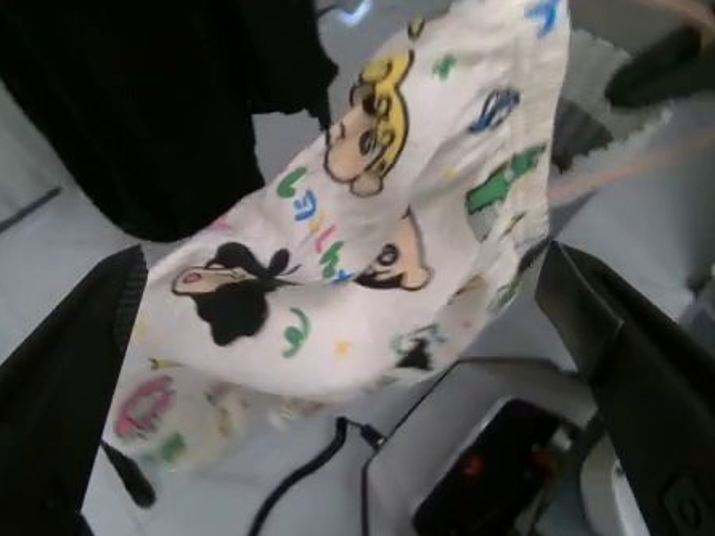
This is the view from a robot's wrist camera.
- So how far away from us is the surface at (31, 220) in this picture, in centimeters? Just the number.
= 138.3
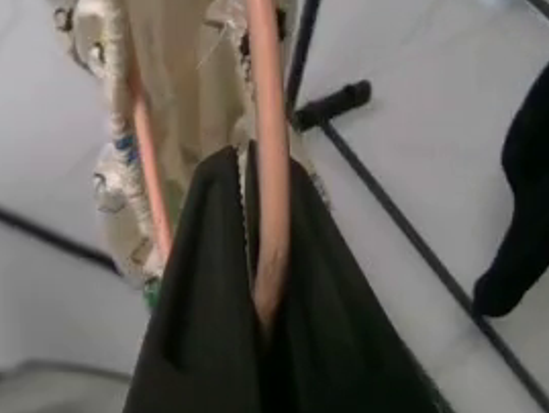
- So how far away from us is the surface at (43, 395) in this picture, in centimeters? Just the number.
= 75.9
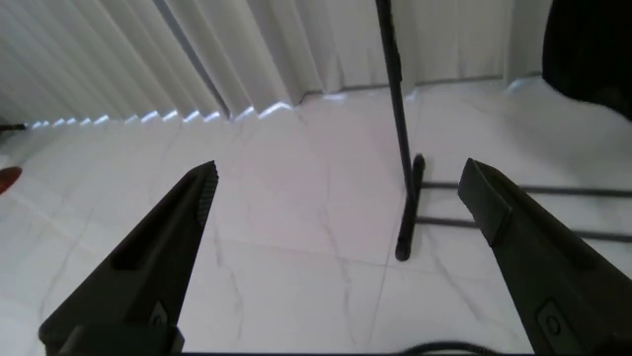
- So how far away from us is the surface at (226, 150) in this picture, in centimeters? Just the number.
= 156.1
